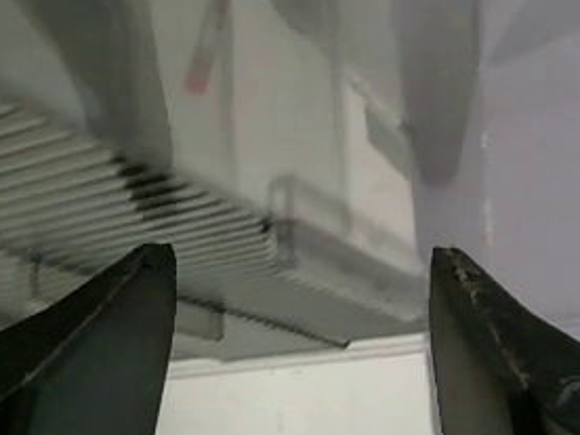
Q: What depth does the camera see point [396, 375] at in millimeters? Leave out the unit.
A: 646
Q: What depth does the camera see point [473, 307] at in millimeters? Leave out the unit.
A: 109
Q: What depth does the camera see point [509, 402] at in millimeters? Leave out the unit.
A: 79
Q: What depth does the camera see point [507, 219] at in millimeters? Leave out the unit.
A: 758
